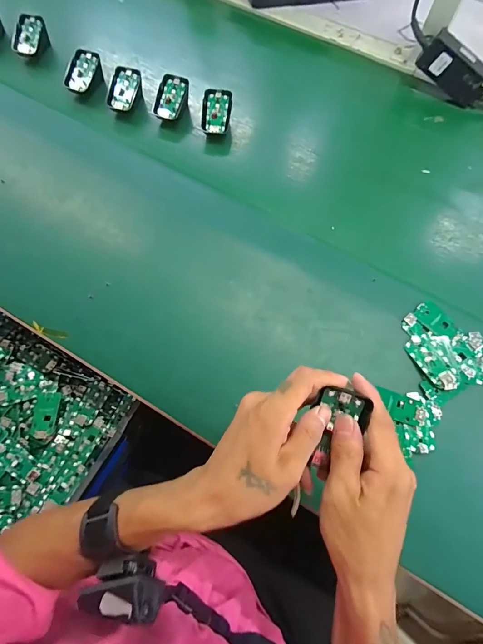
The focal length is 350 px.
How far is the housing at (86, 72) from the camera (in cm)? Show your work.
Edge pixels: (83, 49), (83, 95)
Real size ≈ 7.5 cm
Apparent size = 95 − 49 = 46 px
Distance from the camera = focal length × real size ÷ apparent size = 350 × 7.5 ÷ 46 = 57.1 cm
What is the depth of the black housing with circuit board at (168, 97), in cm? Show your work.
Edge pixels: (178, 76), (166, 120)
Real size ≈ 7.3 cm
Apparent size = √((178 − 166)² + (120 − 76)²) = 46 px
Distance from the camera = focal length × real size ÷ apparent size = 350 × 7.3 ÷ 46 = 55.5 cm
